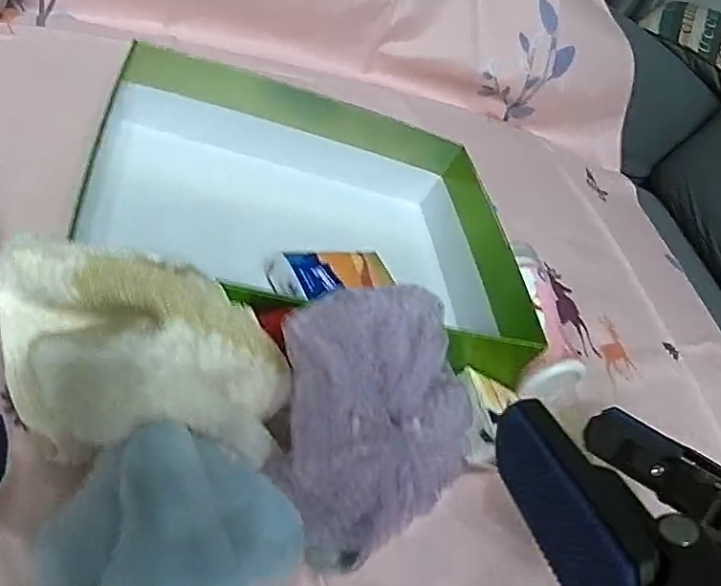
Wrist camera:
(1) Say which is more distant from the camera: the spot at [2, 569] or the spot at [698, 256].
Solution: spot at [698, 256]
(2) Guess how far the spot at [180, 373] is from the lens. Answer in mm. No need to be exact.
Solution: 177
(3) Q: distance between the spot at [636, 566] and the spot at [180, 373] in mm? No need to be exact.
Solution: 145
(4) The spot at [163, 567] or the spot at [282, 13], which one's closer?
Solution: spot at [163, 567]
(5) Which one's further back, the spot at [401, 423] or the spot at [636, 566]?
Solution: spot at [401, 423]
